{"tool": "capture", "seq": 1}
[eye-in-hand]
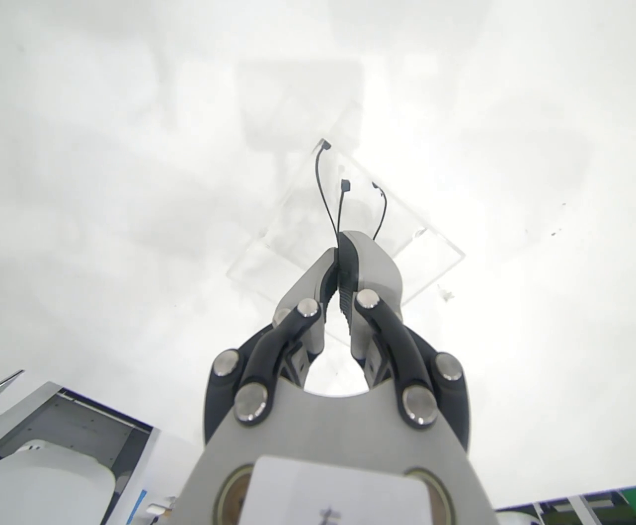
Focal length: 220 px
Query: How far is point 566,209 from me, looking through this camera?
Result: 14.0 centimetres
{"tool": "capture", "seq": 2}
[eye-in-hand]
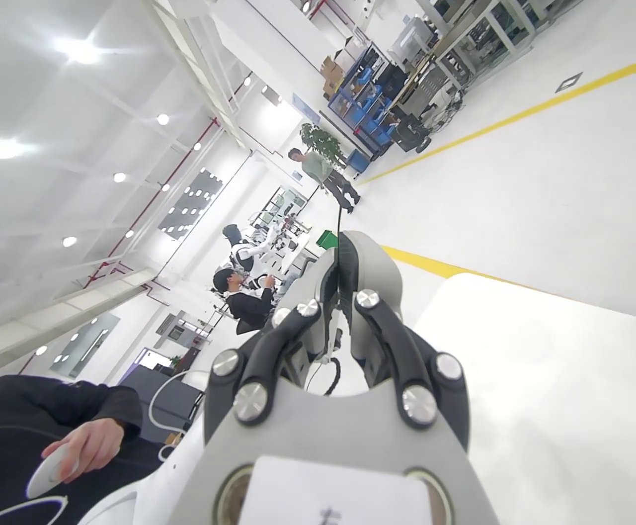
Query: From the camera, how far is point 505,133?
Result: 186.1 centimetres
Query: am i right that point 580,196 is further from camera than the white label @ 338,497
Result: yes
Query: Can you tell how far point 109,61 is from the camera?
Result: 353.9 centimetres
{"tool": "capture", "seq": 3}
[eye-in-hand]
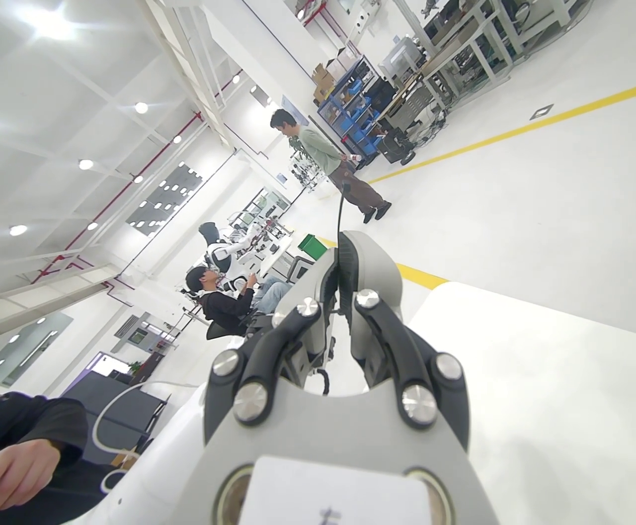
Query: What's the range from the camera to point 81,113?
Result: 380.4 centimetres
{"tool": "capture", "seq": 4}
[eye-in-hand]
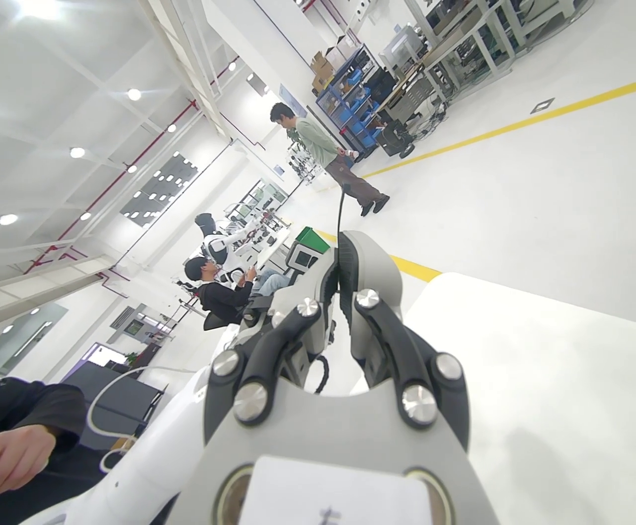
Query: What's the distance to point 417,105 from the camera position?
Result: 353.9 centimetres
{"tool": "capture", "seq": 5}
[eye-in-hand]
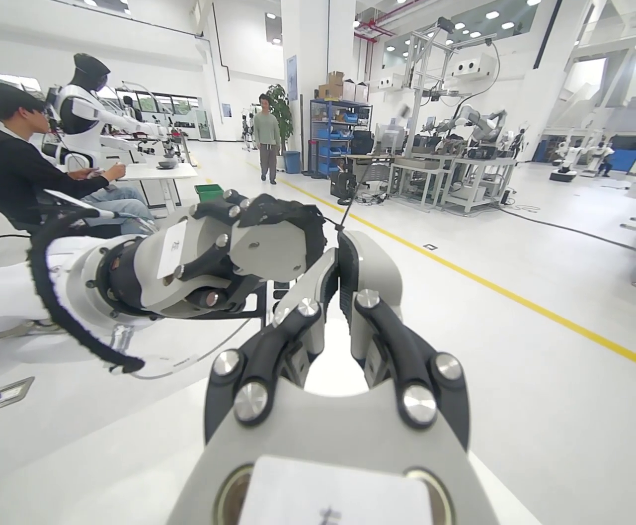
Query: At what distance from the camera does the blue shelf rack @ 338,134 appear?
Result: 452.8 centimetres
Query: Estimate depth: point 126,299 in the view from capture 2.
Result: 554.7 centimetres
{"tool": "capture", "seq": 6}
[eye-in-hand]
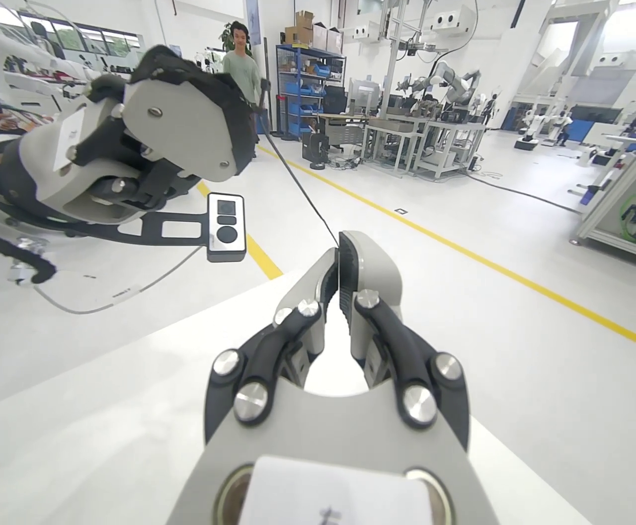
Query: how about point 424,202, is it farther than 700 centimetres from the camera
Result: no
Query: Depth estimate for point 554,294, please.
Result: 161.2 centimetres
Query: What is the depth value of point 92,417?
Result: 29.6 centimetres
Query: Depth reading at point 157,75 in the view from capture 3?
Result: 459.8 centimetres
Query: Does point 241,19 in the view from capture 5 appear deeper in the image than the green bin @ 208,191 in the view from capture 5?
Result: yes
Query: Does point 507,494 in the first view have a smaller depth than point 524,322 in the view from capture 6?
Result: yes
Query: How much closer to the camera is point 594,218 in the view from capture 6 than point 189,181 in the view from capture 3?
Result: 410.0 centimetres
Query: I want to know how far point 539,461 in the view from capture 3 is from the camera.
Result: 24.8 centimetres
